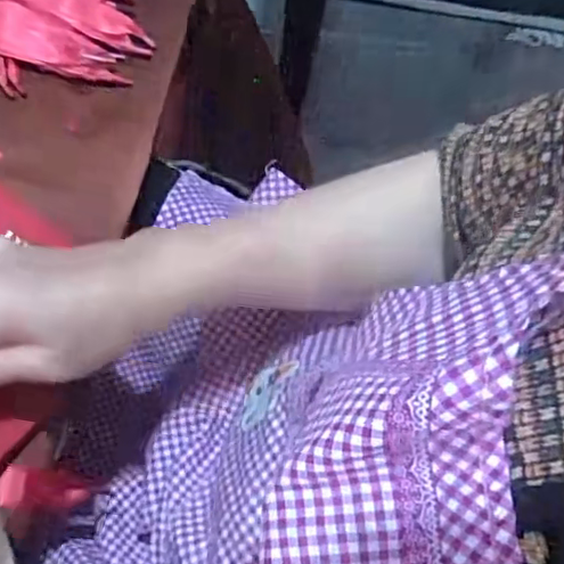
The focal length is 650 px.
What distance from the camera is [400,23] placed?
67.3 cm

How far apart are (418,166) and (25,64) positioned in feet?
0.88

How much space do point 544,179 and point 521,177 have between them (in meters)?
0.02

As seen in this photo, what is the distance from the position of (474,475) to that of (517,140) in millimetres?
177

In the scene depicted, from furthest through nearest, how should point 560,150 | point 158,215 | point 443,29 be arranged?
point 443,29
point 158,215
point 560,150

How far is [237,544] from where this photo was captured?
31.9 cm

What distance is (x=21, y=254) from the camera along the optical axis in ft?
1.10

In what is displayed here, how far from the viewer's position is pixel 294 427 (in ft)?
1.08

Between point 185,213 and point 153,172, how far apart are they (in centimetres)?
4.3

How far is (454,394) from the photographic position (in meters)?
0.19

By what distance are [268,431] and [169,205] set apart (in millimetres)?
204

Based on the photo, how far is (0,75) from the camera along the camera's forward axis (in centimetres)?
42.9

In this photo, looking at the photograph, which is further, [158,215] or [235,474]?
[158,215]

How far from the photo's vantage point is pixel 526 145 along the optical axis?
315 mm

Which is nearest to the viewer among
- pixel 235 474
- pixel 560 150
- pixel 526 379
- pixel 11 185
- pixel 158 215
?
pixel 526 379

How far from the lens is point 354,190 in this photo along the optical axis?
39.2 cm

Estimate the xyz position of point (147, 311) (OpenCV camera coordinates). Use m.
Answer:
(-0.068, 0.015, 0.323)

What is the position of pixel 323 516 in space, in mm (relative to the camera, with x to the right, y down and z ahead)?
(14, 81, 223)

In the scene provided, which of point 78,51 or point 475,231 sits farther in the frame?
point 78,51

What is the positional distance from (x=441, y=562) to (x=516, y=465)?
3.8cm

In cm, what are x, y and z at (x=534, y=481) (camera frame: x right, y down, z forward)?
(7.5, 6.1, 20.3)

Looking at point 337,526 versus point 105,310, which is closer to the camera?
point 337,526

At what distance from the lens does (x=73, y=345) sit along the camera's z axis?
301mm
